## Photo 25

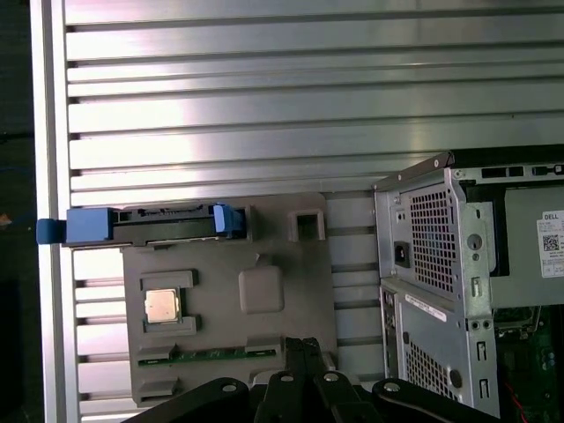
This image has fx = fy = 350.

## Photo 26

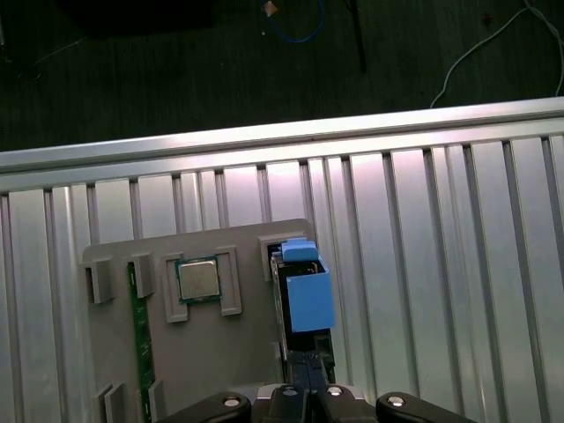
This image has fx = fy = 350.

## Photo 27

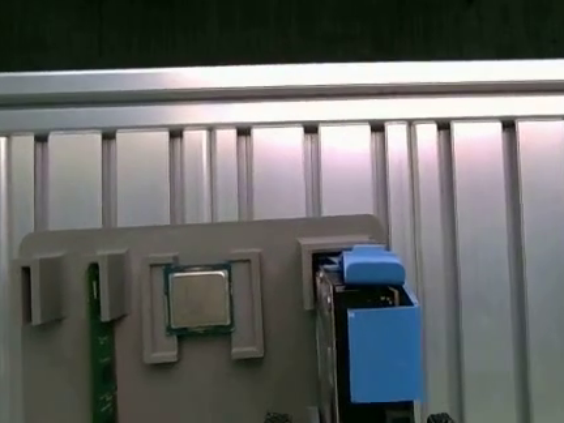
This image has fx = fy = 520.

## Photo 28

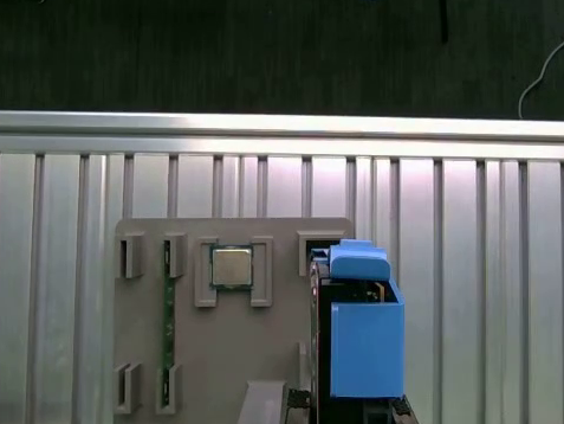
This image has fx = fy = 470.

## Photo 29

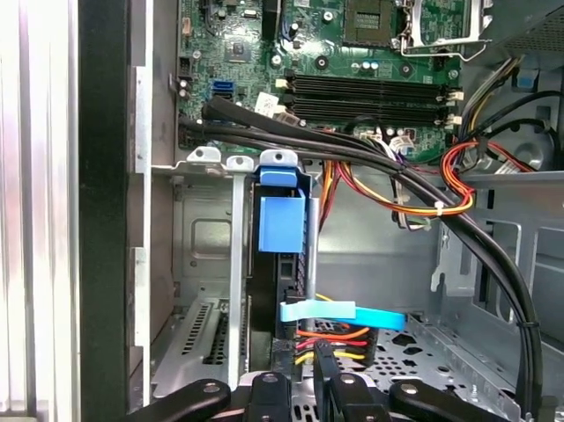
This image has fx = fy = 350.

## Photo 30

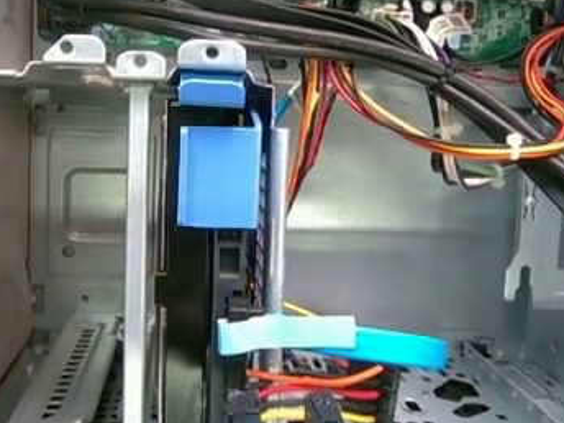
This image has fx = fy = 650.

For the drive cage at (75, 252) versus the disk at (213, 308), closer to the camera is the disk.
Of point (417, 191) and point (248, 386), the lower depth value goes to point (248, 386).
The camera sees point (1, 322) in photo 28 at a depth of 42 centimeters.
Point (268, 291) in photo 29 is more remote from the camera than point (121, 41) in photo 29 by 4 centimeters.
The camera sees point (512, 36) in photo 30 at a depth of 32 centimeters.
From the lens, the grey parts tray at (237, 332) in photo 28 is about 41 centimeters away.
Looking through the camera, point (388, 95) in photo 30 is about 33 centimeters away.
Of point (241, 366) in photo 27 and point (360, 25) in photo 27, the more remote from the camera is point (360, 25) in photo 27.
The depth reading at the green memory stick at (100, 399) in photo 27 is 28 centimeters.
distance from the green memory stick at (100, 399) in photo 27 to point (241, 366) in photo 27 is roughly 7 centimeters
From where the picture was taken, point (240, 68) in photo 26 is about 116 centimeters away.
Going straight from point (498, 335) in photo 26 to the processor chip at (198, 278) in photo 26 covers 28 centimeters.
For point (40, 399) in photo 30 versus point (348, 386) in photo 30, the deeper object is point (40, 399) in photo 30.
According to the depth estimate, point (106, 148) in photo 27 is 31 centimeters from the camera.
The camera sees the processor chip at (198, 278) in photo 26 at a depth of 30 centimeters.
